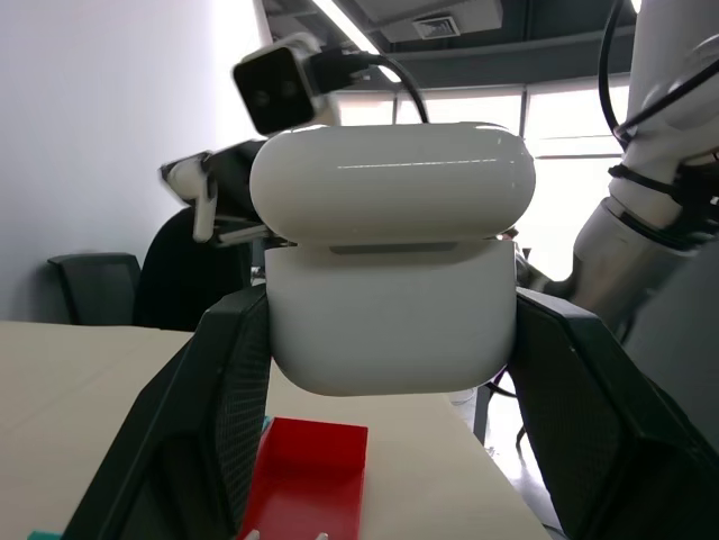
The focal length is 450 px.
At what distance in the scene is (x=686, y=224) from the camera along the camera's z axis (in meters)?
0.27

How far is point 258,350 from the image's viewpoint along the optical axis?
0.279 feet

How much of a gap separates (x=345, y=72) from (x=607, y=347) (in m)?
0.22

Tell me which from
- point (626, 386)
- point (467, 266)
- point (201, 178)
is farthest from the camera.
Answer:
point (201, 178)

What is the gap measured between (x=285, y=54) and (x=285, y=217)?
18.9cm

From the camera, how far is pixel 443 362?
0.283 feet

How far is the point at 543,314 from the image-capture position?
0.264 ft

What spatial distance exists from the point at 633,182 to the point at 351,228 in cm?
28.5

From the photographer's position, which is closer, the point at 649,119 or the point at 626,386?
the point at 626,386

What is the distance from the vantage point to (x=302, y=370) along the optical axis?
8.9 centimetres

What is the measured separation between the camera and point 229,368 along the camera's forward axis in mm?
67

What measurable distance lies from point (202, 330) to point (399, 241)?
0.123 feet

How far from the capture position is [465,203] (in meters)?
0.07

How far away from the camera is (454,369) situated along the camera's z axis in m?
0.09

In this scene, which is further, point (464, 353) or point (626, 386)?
point (464, 353)

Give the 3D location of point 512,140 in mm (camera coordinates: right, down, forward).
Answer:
(28, -24, 78)

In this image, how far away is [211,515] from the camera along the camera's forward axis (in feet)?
0.21

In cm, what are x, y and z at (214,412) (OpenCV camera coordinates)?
(-2.0, 2.0, 6.2)

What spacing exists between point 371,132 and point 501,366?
5.2 centimetres

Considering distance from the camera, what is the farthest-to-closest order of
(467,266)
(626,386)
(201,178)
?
(201,178) > (467,266) > (626,386)

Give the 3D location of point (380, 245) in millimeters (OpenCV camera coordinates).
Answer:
(4, -5, 86)

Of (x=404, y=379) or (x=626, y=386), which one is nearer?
(x=626, y=386)
